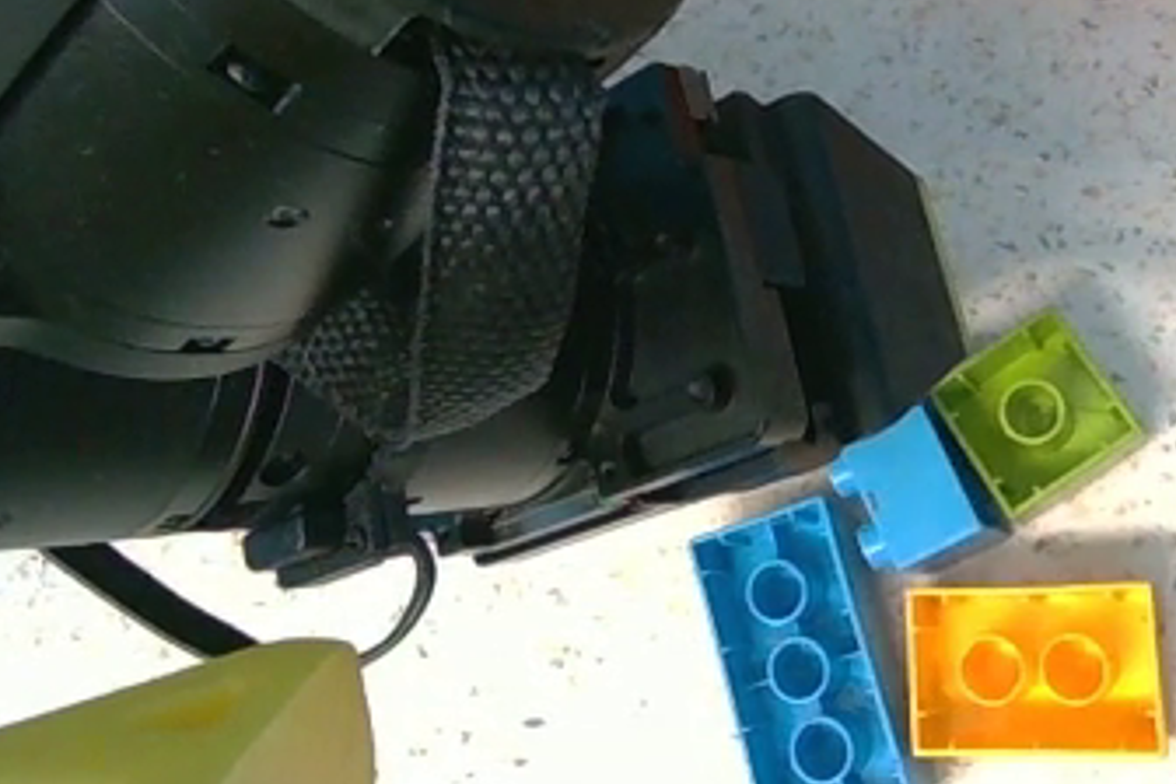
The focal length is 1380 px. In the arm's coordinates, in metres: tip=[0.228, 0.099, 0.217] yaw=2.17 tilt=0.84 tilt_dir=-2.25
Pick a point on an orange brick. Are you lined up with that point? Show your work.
Orange brick: pixel (1030, 670)
Where the gripper would land if it went straight down: (1077, 681)
Offset right in the image ≈ -0.008 m
Offset up in the image ≈ 0.002 m
Image right, in the arm's axes = (cos(yaw), sin(yaw)) = (cos(2.17), sin(2.17)) = (-0.564, 0.826)
Image up, in the arm's axes = (-sin(yaw), cos(yaw)) = (-0.826, -0.564)
Move = offset right · image right + offset up · image up = -0.008 · (-0.564, 0.826) + 0.002 · (-0.826, -0.564) = (0.003, -0.008) m
Goal = tip + move = (0.228, 0.099) + (0.003, -0.008) = (0.231, 0.091) m
Distance to move = √(0.003² + (-0.008)²) = 0.009 m
Lined up (within 0.02 m)? 0.009 < 0.02, so yes
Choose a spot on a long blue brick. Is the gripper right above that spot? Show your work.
Long blue brick: pixel (810, 670)
Where the gripper would land if it went straight down: (1077, 681)
Offset right in the image ≈ -0.054 m
Offset up in the image ≈ 0.003 m
Image right, in the arm's axes = (cos(yaw), sin(yaw)) = (cos(2.17), sin(2.17)) = (-0.564, 0.826)
Image up, in the arm's axes = (-sin(yaw), cos(yaw)) = (-0.826, -0.564)
Move = offset right · image right + offset up · image up = -0.054 · (-0.564, 0.826) + 0.003 · (-0.826, -0.564) = (0.028, -0.046) m
Goal = tip + move = (0.228, 0.099) + (0.028, -0.046) = (0.256, 0.053) m
Distance to move = √(0.028² + (-0.046)²) = 0.054 m
Lined up (within 0.02 m)? 0.054 ≥ 0.02, so no
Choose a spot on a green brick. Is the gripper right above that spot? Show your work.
Green brick: pixel (1041, 414)
Where the gripper would land if it went straight down: (1077, 681)
Offset right in the image ≈ -0.003 m
Offset up in the image ≈ 0.052 m
Image right, in the arm's axes = (cos(yaw), sin(yaw)) = (cos(2.17), sin(2.17)) = (-0.564, 0.826)
Image up, in the arm's axes = (-sin(yaw), cos(yaw)) = (-0.826, -0.564)
Move = offset right · image right + offset up · image up = -0.003 · (-0.564, 0.826) + 0.052 · (-0.826, -0.564) = (-0.041, -0.032) m
Goal = tip + move = (0.228, 0.099) + (-0.041, -0.032) = (0.187, 0.067) m
Distance to move = √((-0.041)² + (-0.032)²) = 0.052 m
Lined up (within 0.02 m)? 0.052 ≥ 0.02, so no
